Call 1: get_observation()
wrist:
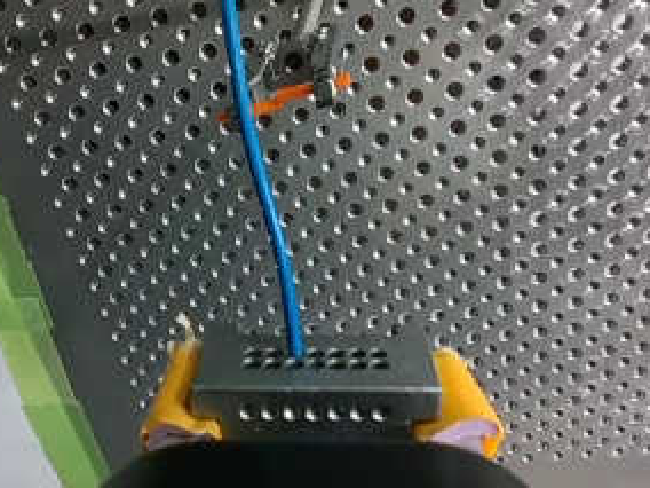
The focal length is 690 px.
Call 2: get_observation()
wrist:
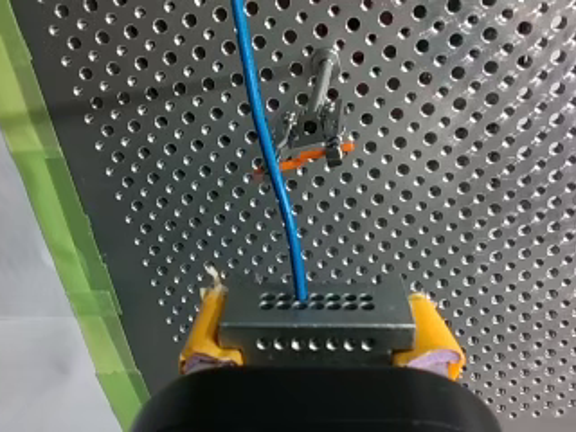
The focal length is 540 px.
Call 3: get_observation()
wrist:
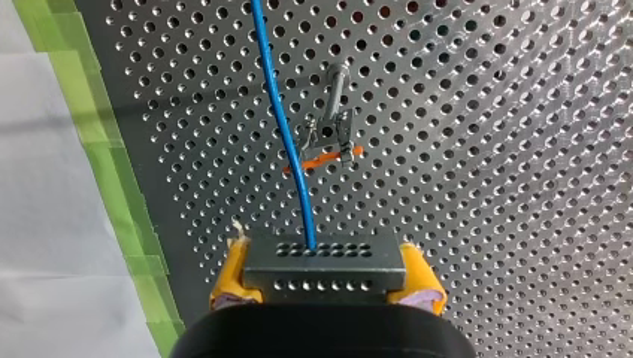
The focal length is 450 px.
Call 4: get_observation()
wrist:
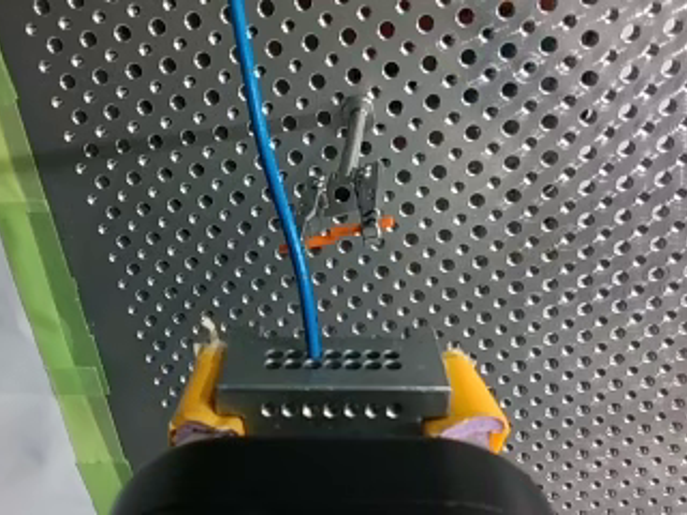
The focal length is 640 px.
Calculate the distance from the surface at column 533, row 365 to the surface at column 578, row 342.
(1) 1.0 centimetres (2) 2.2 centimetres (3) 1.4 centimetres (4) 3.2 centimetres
4
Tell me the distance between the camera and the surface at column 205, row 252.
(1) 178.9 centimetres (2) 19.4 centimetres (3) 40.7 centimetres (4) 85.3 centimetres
3
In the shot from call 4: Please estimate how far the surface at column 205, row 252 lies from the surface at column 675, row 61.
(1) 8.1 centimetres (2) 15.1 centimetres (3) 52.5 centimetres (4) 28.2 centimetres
4
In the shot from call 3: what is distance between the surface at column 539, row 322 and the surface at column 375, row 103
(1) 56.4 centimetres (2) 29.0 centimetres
2
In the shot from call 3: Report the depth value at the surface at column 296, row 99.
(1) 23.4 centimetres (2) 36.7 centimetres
2
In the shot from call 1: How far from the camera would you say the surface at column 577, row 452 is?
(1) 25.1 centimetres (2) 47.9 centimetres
2
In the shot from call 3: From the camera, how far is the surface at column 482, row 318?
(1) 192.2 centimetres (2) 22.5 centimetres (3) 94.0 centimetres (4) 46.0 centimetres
4
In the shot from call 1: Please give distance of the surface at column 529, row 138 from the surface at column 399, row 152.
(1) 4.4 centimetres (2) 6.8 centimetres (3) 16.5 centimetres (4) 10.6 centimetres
2
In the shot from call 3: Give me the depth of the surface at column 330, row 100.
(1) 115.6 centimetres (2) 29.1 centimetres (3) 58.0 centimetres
2
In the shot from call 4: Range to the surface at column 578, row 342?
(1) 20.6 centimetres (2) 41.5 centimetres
2
